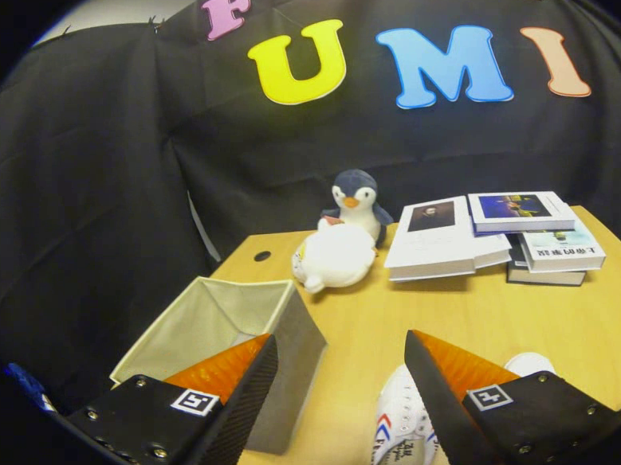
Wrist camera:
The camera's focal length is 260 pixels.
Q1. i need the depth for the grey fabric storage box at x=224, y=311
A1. I'd say 43.8 centimeters.

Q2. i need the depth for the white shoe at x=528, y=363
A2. I'd say 23.5 centimeters.

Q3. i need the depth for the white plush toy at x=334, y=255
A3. I'd say 51.0 centimeters.

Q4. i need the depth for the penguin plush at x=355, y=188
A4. I'd say 57.3 centimeters.

